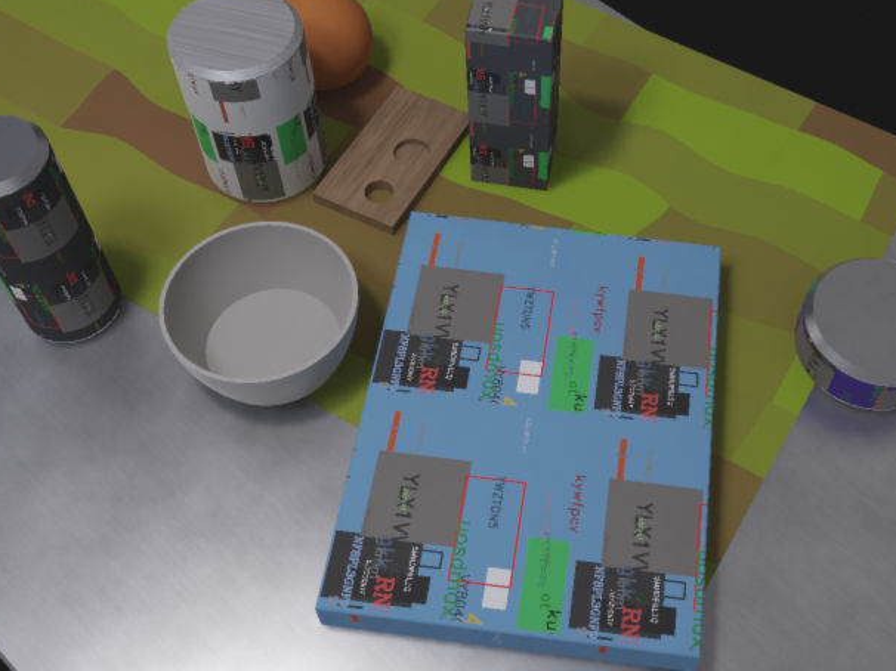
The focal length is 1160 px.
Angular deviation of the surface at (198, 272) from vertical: 12 deg
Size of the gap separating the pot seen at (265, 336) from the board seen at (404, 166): 5.2 centimetres
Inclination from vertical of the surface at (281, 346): 90 deg
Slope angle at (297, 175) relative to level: 90 deg
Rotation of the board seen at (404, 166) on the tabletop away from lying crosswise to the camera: 61 deg
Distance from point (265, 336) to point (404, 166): 14.1 centimetres
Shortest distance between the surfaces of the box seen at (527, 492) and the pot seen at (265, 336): 1.5 centimetres
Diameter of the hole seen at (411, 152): 2.3 centimetres
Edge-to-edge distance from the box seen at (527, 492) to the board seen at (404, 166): 1.0 centimetres
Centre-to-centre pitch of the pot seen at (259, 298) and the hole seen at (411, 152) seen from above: 15.4 centimetres
